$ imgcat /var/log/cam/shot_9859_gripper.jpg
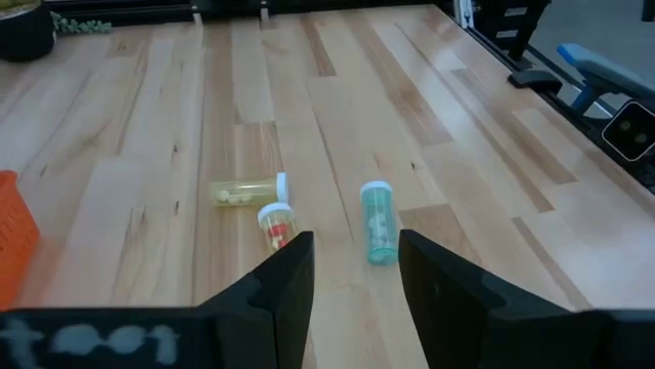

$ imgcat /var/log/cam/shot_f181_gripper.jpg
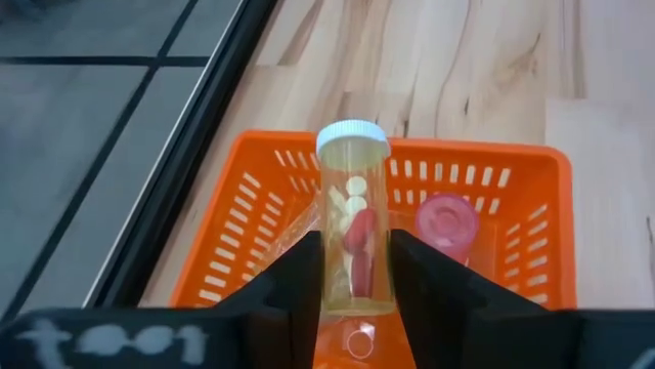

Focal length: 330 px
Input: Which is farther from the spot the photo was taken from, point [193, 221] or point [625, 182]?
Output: Point [193, 221].
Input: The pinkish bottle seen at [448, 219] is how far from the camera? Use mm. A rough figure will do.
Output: About 121 mm.
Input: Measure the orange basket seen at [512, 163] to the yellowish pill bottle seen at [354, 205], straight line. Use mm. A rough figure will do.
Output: About 78 mm.
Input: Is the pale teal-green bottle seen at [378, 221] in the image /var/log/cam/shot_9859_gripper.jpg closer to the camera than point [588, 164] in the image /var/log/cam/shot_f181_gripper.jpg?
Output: No.
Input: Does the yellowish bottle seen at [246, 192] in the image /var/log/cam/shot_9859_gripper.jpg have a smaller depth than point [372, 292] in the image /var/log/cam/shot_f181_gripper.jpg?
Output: No.
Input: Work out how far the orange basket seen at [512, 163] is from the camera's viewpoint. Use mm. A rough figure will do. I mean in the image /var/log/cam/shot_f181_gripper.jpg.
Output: About 135 mm.
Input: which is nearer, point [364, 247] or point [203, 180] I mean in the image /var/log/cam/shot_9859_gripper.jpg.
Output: Point [364, 247].
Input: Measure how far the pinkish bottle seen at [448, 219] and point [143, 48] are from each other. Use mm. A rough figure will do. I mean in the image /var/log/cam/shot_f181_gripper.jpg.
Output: About 2216 mm.
